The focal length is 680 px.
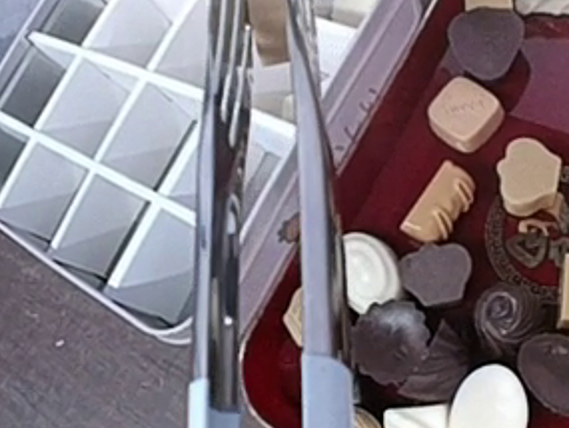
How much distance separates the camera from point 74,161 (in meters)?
0.287

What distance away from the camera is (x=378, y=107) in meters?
0.278

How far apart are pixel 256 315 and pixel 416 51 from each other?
12.8 cm

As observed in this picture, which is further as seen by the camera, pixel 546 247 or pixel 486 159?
pixel 486 159

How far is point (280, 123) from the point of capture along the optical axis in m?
0.249

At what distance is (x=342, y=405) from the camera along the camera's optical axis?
89mm

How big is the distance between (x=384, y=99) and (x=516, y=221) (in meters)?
0.074

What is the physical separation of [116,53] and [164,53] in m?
0.041

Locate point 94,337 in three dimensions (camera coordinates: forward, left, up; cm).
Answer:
(31.6, 9.2, -5.9)

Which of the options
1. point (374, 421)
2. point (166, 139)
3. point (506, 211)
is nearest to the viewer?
point (374, 421)

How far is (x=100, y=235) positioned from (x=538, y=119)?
192 millimetres

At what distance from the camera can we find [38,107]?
337mm

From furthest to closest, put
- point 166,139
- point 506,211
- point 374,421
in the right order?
point 166,139, point 506,211, point 374,421

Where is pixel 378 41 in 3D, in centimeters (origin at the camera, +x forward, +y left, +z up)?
(25.5, -3.6, 6.7)

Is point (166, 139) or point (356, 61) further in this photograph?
point (166, 139)

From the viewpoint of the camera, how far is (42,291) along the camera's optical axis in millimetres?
339

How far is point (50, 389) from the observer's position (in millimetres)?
317

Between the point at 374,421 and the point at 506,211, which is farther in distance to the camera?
the point at 506,211

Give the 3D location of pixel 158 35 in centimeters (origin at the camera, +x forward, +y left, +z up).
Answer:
(32.5, 6.1, 8.9)

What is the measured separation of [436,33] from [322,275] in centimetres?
21.1

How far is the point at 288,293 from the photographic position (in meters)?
0.265

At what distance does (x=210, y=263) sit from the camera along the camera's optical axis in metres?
0.101
